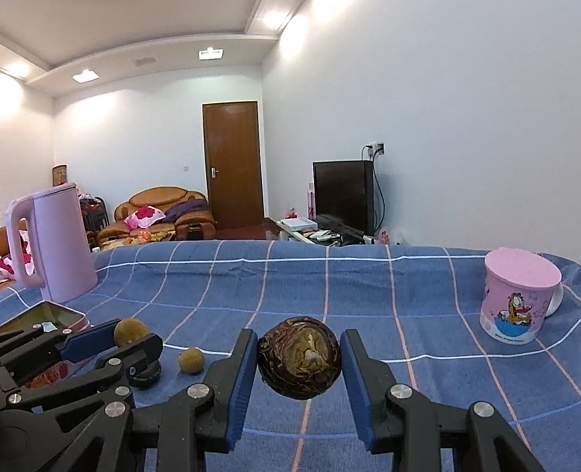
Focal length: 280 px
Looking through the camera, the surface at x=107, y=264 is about 51 cm away.
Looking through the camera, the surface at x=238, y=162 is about 433 cm away.
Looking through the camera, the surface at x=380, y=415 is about 6 cm away.
